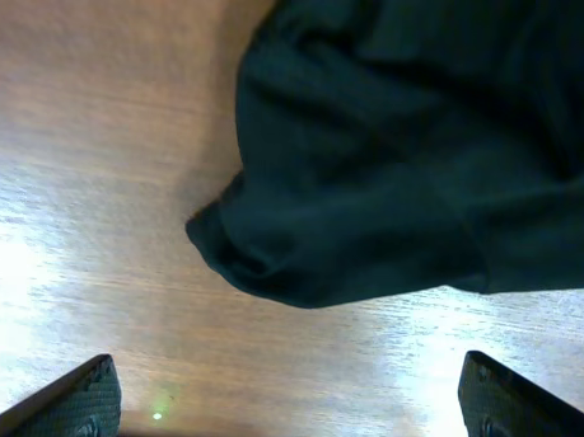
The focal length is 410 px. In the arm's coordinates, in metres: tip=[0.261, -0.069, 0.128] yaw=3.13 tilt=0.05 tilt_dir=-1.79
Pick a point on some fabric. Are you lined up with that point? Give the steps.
Fabric: at (467, 131)
Spot straight below the gripper: (289, 199)
Gap right in the image ≈ 0.088 m
Gap up in the image ≈ 0.033 m
Image right, in the arm's axes = (cos(yaw), sin(yaw)) = (cos(3.13), sin(3.13)) = (-1.000, 0.012)
Image up, in the arm's axes = (-sin(yaw), cos(yaw)) = (-0.012, -1.000)
Move = gap right × image right + gap up × image up = 0.088 × (-1.000, 0.012) + 0.033 × (-0.012, -1.000) = (-0.088, -0.032) m
New position = tip + move = (0.261, -0.069) + (-0.088, -0.032) = (0.173, -0.101) m
Length of the move = √((-0.088)² + (-0.032)²) = 0.094 m
Lined up (within 0.02 m)? 0.094 ≥ 0.02, so no
